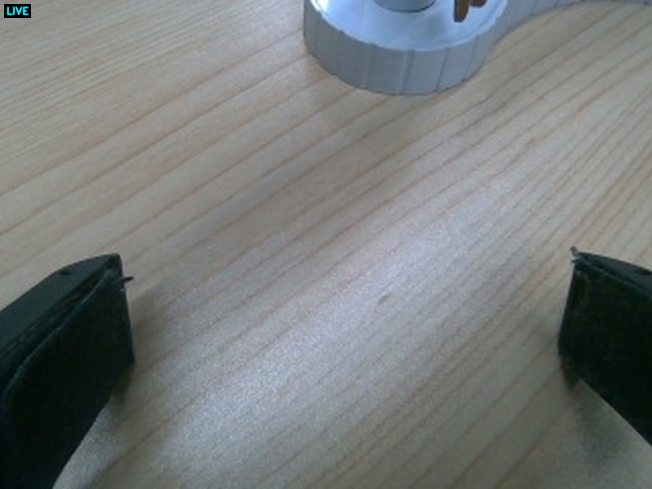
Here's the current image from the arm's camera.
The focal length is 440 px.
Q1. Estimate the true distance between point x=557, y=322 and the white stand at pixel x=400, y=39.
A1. It comes to 3.2in.

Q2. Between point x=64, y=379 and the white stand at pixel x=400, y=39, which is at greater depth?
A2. The white stand at pixel x=400, y=39 is further away.

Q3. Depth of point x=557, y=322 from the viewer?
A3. It's about 4.0in away.

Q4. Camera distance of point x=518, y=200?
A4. Point x=518, y=200 sits about 4.5in away.

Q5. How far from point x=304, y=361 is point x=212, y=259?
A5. Estimated: 1.3in.

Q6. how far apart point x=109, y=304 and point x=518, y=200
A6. About 3.8in, straight-line.

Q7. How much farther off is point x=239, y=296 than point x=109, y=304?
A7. Point x=239, y=296 is farther by 1.0in.

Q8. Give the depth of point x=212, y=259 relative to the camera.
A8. 4.0in, roughly.

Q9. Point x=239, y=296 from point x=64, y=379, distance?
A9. roughly 1.7in

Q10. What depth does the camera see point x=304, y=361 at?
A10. Somewhere near 3.7in.

